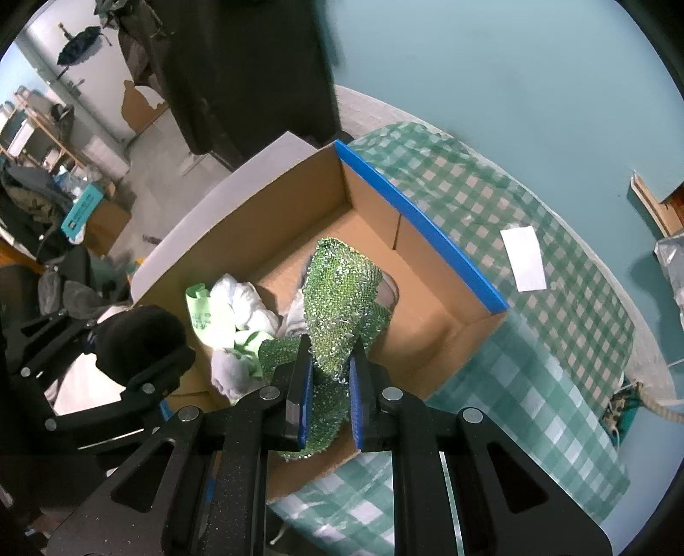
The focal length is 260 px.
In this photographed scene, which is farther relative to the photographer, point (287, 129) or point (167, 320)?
point (287, 129)

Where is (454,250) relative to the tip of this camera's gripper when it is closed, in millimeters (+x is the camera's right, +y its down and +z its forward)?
(96, -57, 63)

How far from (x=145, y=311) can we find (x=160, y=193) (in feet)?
5.62

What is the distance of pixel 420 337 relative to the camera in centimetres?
27.8

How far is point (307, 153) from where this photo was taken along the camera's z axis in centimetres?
38.0

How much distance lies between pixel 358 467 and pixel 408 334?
16.6cm

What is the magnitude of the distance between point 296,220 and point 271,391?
250 millimetres

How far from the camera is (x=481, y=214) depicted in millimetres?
667

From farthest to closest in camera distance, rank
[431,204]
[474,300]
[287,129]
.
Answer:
[287,129] > [431,204] > [474,300]

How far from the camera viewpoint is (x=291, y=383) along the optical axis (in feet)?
0.28

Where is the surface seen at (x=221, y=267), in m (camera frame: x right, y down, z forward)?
(-0.124, -0.011, 0.280)

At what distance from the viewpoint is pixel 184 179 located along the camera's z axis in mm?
1388

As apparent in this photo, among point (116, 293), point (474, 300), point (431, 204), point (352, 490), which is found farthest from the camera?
point (116, 293)

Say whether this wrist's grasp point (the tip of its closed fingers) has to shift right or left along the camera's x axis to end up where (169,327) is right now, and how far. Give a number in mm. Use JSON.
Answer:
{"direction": "left", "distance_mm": 98}

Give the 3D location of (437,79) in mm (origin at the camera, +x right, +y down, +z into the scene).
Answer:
(297, -555, 542)

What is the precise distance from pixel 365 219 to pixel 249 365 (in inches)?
8.68

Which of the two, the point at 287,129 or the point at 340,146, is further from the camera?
the point at 287,129

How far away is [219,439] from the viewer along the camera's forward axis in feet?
0.21

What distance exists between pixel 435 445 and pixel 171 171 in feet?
6.36

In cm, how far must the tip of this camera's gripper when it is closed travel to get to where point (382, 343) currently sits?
16.7

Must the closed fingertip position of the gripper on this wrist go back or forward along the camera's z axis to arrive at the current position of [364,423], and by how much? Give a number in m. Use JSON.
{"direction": "back", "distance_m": 0.061}

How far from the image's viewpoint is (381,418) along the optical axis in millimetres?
71

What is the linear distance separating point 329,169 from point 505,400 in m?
0.34

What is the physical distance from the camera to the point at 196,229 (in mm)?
366

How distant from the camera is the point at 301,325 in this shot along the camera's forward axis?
0.22 m

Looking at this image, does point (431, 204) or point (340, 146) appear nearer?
point (340, 146)

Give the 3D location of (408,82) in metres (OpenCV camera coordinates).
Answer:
(0.237, -0.599, 0.626)
